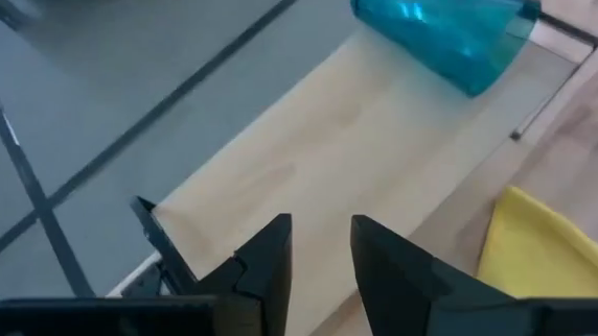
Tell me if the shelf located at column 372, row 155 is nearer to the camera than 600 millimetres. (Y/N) Y.
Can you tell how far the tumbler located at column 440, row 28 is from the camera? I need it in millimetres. About 296 millimetres.
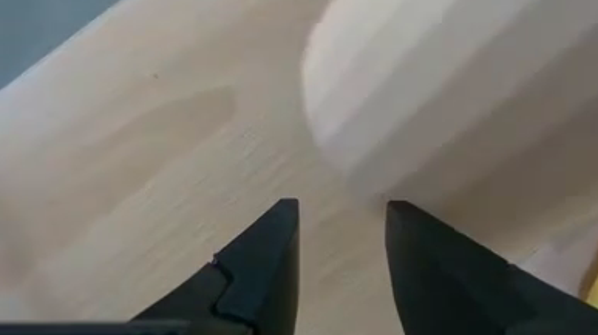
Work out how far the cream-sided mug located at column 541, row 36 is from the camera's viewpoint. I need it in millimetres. About 74 millimetres.
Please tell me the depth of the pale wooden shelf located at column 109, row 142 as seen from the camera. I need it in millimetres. About 217 millimetres.
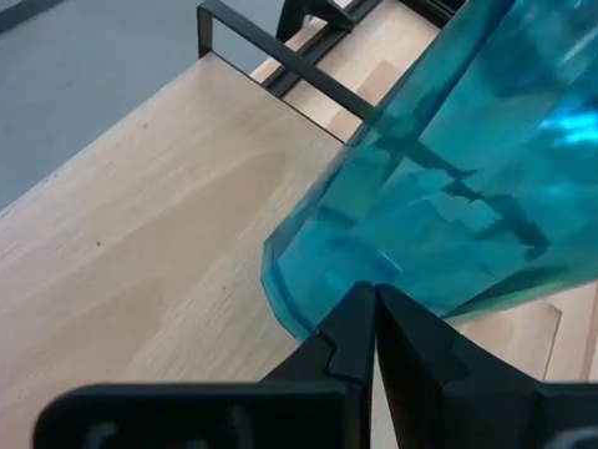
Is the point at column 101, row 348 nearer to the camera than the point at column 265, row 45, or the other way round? The point at column 101, row 348.
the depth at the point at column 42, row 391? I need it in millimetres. About 148 millimetres.
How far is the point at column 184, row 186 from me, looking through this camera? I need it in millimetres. About 192 millimetres.
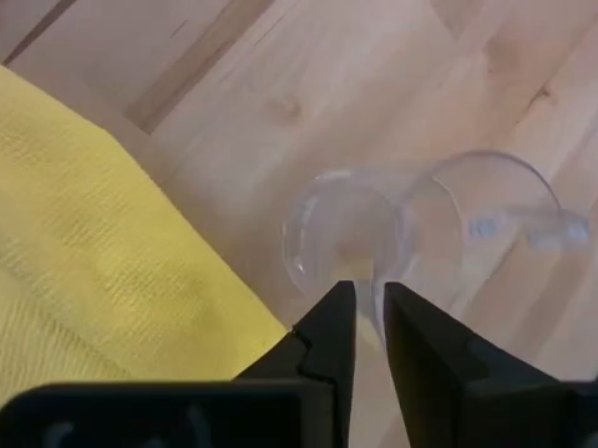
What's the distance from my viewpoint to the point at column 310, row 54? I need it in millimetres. About 173 millimetres.
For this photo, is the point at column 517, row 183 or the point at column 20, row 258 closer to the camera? The point at column 20, row 258.
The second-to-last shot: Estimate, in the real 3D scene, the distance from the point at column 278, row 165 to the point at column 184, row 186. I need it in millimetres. About 47 millimetres.
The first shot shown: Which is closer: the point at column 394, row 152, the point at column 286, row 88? The point at column 394, row 152.
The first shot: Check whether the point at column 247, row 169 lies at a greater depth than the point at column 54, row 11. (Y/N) N.
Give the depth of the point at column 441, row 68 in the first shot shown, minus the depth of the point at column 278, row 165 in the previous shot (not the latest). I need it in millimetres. 108 millimetres.
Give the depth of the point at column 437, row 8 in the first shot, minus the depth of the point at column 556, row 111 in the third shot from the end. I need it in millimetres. 215 millimetres.
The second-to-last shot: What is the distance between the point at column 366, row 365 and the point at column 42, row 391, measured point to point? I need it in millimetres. About 136 millimetres.
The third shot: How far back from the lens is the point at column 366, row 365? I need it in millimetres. About 63 millimetres.
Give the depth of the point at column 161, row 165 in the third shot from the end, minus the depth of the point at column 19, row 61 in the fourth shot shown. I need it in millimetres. 76 millimetres.
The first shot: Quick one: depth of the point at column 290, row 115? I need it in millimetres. About 356 millimetres.
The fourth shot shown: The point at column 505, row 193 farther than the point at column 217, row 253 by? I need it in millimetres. About 56 millimetres.
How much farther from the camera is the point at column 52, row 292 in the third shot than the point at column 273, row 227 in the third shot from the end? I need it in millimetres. 72 millimetres.
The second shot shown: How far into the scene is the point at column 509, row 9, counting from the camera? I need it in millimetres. About 76 millimetres.
